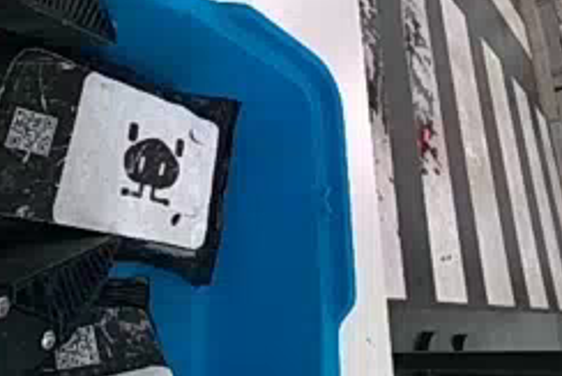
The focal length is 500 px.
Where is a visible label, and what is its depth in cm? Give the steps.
Position in the image: (137, 178)
Edges: (126, 233), (159, 101)
Size in the image = √((159 - 126)² + (233 - 101)²) = 136 px
True size ≈ 5.4 cm
Distance from the camera = focal length · true size / size in the image = 500 · 5.4 / 136 = 19.9 cm
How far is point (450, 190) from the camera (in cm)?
273.6
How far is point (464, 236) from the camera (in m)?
2.730
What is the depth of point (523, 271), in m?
3.471
